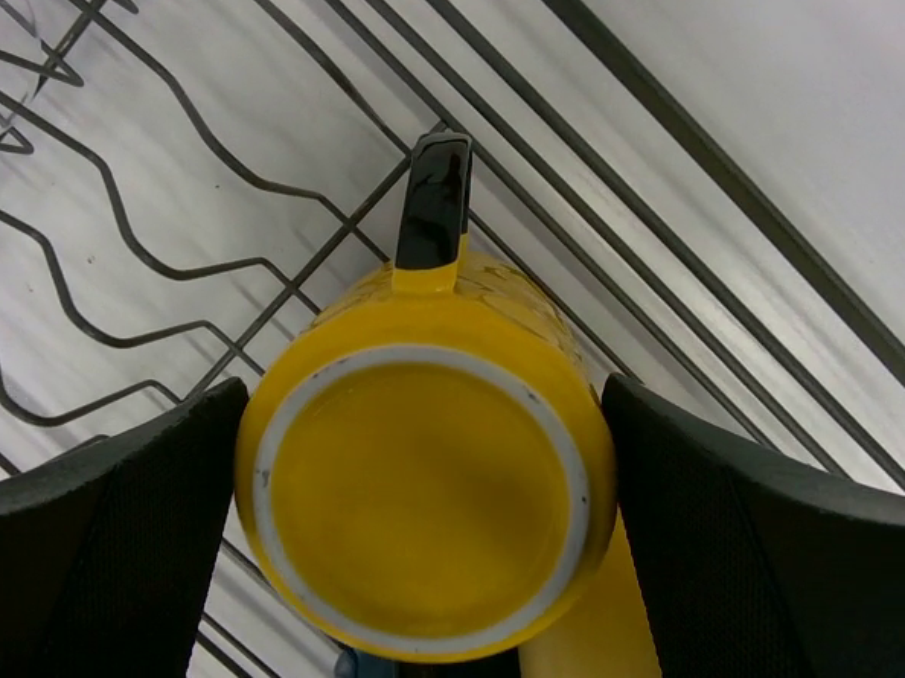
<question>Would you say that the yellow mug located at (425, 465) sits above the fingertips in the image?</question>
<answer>no</answer>
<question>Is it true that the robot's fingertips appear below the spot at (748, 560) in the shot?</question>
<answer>no</answer>
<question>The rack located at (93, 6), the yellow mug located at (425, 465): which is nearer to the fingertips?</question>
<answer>closer: the yellow mug</answer>
